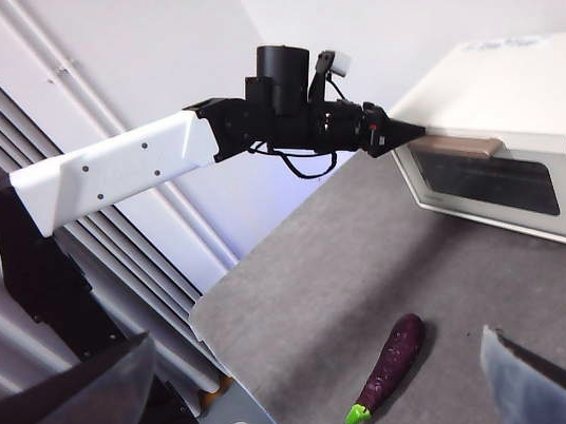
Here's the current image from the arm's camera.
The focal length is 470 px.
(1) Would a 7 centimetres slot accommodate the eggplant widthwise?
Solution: Yep
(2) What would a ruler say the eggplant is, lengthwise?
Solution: 15.0 centimetres
